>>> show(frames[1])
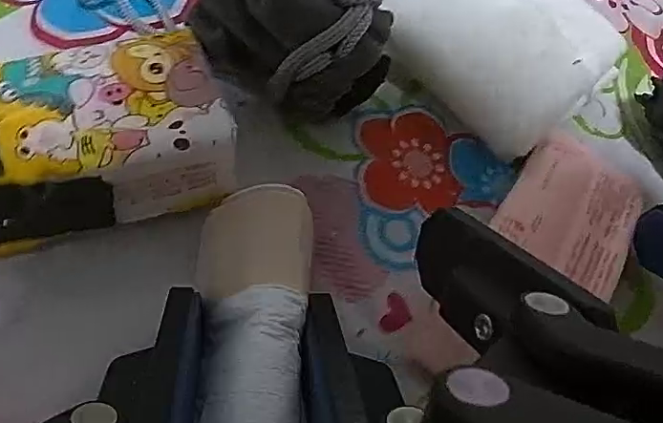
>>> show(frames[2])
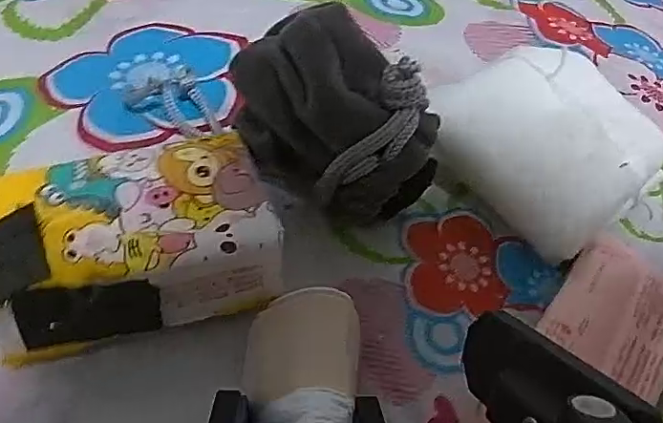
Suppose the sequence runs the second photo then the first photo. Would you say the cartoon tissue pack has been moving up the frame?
Yes.

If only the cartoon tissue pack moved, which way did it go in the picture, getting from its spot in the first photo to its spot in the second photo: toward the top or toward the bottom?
Toward the bottom.

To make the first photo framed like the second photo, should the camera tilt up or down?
Up.

